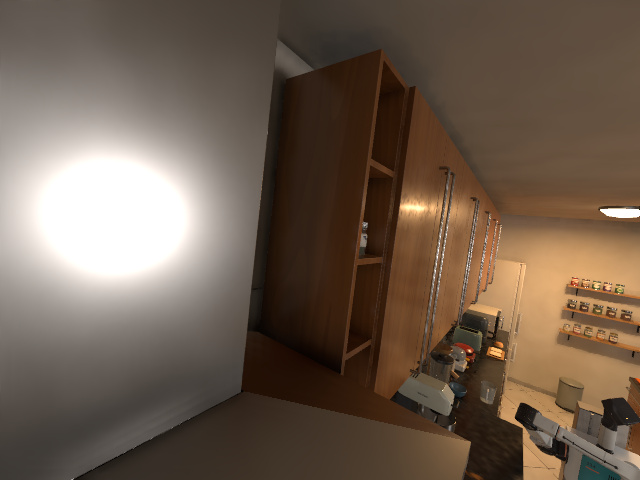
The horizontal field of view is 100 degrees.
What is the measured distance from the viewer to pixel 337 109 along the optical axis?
643 millimetres

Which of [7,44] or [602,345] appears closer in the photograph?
[7,44]

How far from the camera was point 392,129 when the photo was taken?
720 millimetres

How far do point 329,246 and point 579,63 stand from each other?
791mm

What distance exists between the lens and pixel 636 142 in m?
1.098

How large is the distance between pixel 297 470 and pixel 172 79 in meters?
0.442

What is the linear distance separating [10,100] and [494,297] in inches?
179.32

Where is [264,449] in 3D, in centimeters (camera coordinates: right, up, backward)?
(-6.6, -25.1, -32.0)

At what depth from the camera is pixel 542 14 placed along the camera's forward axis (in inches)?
21.71

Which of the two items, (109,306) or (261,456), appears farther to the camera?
(261,456)

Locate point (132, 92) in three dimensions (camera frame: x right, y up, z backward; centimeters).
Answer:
(-16.3, 12.8, -23.2)

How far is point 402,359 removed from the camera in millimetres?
927

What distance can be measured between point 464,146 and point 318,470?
150.7 cm

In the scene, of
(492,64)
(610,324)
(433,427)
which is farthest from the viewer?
(610,324)

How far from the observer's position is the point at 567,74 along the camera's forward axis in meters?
0.728

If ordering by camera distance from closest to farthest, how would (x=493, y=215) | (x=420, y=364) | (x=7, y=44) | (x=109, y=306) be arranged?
(x=7, y=44)
(x=109, y=306)
(x=420, y=364)
(x=493, y=215)

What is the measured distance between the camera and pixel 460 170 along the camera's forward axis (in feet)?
4.146

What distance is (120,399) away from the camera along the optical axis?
0.256m

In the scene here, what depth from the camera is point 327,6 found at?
596mm

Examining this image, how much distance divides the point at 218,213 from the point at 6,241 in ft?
0.536

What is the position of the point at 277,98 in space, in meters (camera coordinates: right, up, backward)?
(-0.119, 0.396, -0.748)

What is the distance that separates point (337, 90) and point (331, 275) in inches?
17.58

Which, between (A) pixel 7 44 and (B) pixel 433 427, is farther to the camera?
(B) pixel 433 427
